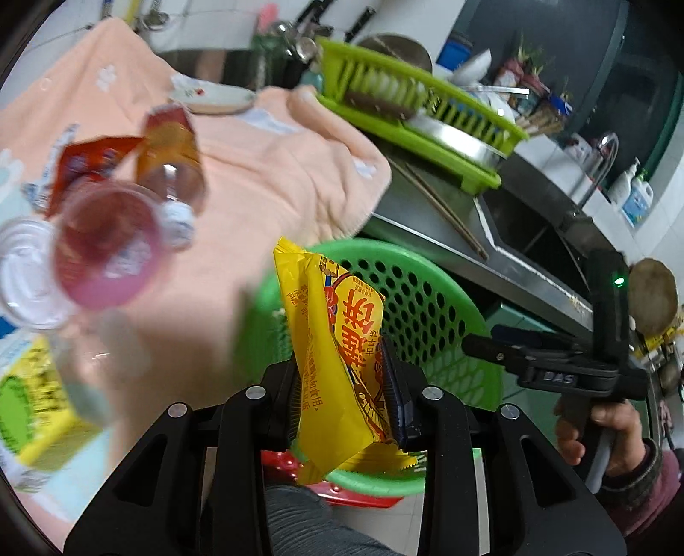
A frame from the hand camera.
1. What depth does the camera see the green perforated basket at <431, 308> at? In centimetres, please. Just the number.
34.0
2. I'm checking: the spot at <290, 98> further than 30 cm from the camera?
Yes.
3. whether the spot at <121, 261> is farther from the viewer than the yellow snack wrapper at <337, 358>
Yes.
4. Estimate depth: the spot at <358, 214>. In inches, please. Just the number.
11.6
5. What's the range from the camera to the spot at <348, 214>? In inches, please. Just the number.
11.5
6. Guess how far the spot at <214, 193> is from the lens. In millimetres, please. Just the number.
225
